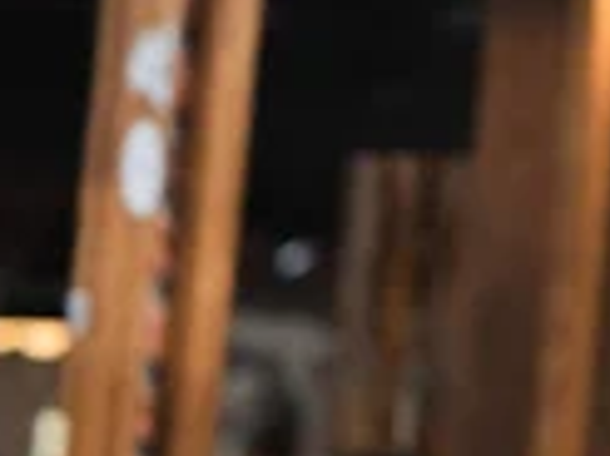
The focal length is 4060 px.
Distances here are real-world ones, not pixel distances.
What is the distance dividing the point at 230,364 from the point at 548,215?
3.96 feet

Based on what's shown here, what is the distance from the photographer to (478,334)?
20.0ft

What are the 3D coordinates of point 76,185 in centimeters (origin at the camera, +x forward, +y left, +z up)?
(425, 24, 4)

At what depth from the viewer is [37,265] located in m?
4.62

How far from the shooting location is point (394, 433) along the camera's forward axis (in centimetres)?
590

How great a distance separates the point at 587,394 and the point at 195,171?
2179 millimetres

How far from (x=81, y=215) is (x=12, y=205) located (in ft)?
1.07

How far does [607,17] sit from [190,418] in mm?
2018

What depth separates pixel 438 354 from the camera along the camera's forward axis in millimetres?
5991

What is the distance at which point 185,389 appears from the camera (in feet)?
14.2

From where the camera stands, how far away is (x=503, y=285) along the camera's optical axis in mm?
6113

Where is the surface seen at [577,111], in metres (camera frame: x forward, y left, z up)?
(6.08, -0.40, 0.17)

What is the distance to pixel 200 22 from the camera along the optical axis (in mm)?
4266

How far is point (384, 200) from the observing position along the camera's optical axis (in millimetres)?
5892

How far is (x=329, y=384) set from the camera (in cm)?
560

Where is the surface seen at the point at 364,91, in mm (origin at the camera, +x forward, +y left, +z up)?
(5515, -79, 184)

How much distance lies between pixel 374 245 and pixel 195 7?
5.30ft
